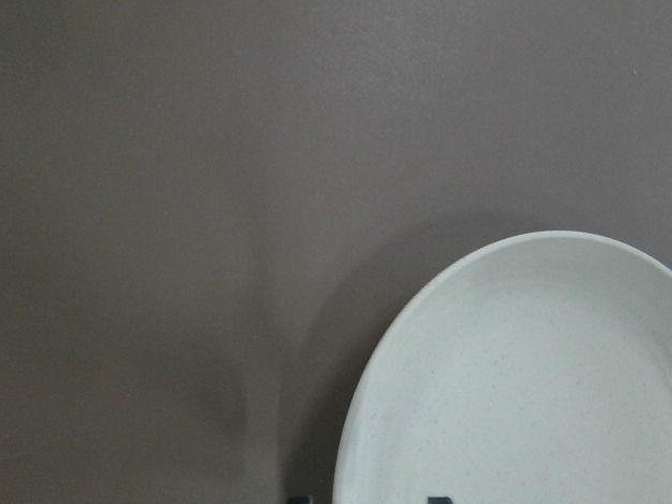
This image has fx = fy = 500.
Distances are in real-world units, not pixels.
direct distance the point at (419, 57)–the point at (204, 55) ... 9.4 centimeters
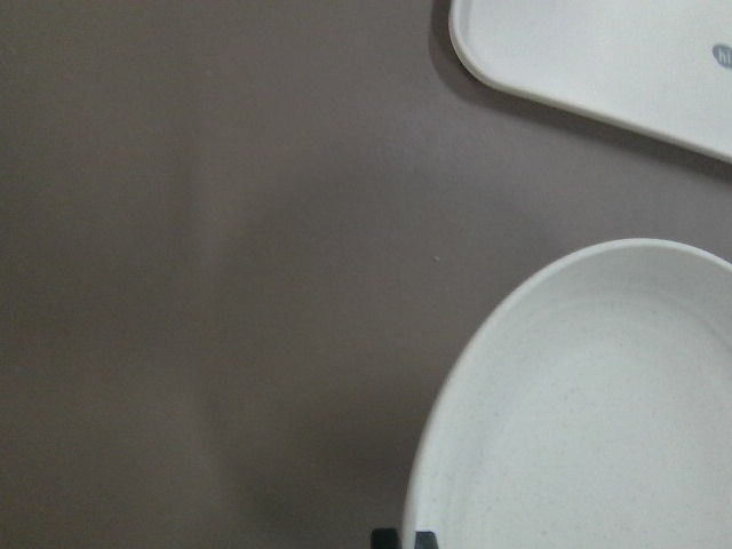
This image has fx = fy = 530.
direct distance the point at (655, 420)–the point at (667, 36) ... 26.2 centimeters
